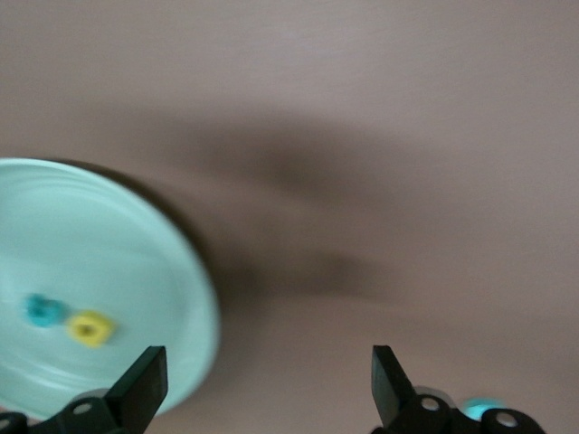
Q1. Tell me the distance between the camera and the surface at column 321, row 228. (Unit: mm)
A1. 228 mm

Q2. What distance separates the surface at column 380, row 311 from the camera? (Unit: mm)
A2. 249 mm

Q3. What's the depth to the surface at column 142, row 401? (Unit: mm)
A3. 126 mm

